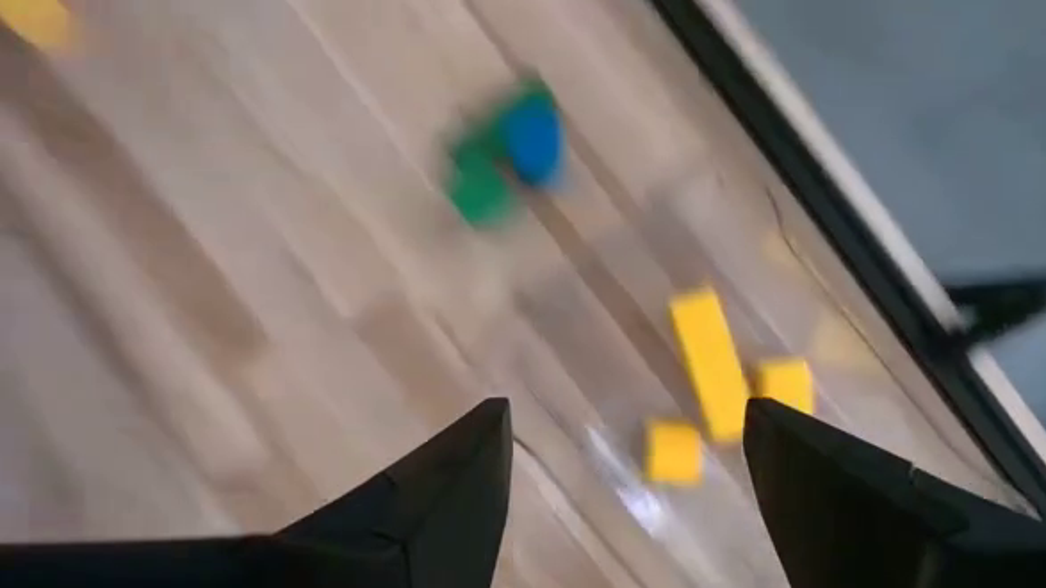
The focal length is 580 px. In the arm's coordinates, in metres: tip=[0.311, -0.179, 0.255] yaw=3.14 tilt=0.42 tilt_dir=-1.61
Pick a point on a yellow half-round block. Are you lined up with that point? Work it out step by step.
Yellow half-round block: pixel (670, 435)
Going straight down, the gripper lands at: (592, 378)
Offset right in the picture ≈ 0.047 m
Offset up in the picture ≈ -0.035 m
Picture right, in the arm's axes = (cos(yaw), sin(yaw)) = (cos(3.14), sin(3.14)) = (-1.000, 0.002)
Picture up, in the arm's axes = (-sin(yaw), cos(yaw)) = (-0.002, -1.000)
Move = offset right · picture right + offset up · picture up = 0.047 · (-1.000, 0.002) + (-0.035) · (-0.002, -1.000) = (-0.047, 0.035) m
New position = tip + move = (0.311, -0.179) + (-0.047, 0.035) = (0.264, -0.144) m
Distance to move = √((-0.047)² + 0.035²) = 0.059 m
Lined up (within 0.02 m)? 0.059 ≥ 0.02, so no
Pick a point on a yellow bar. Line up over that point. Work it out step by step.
Yellow bar: pixel (699, 318)
Going straight down, the gripper lands at: (592, 378)
Offset right in the picture ≈ 0.065 m
Offset up in the picture ≈ 0.037 m
Picture right, in the arm's axes = (cos(yaw), sin(yaw)) = (cos(3.14), sin(3.14)) = (-1.000, 0.002)
Picture up, in the arm's axes = (-sin(yaw), cos(yaw)) = (-0.002, -1.000)
Move = offset right · picture right + offset up · picture up = 0.065 · (-1.000, 0.002) + 0.037 · (-0.002, -1.000) = (-0.065, -0.037) m
New position = tip + move = (0.311, -0.179) + (-0.065, -0.037) = (0.246, -0.216) m
Distance to move = √((-0.065)² + (-0.037)²) = 0.075 m
Already lined up (within 0.02 m)? 0.075 ≥ 0.02, so no
